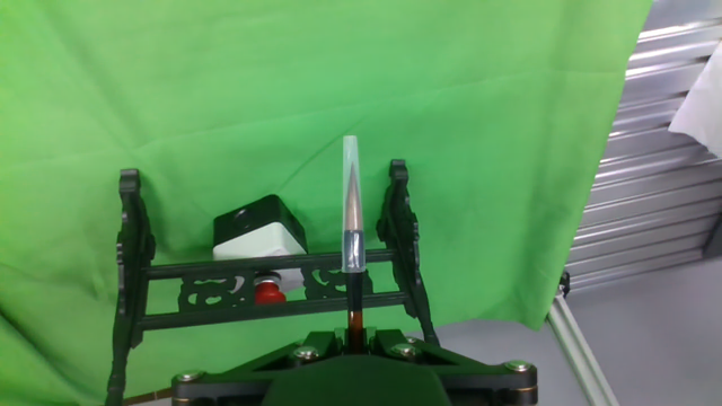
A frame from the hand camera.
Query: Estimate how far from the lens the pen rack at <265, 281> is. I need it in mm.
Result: 466
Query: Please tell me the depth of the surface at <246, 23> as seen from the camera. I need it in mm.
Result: 369
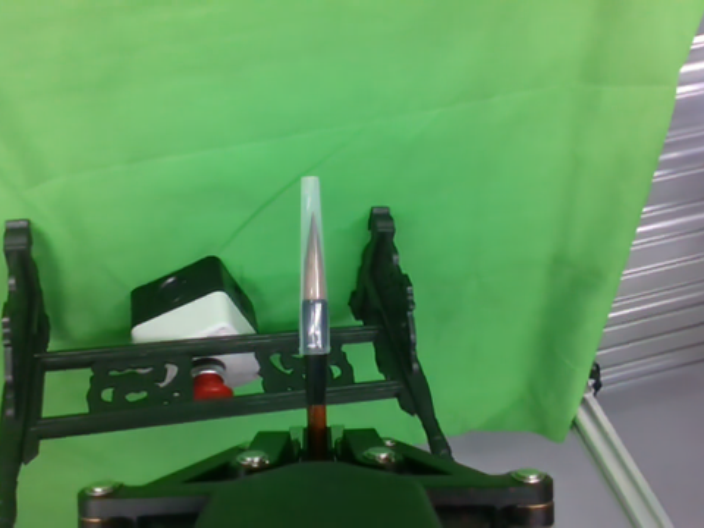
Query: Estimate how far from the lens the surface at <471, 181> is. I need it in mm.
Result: 495
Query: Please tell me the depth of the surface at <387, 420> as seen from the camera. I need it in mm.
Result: 691
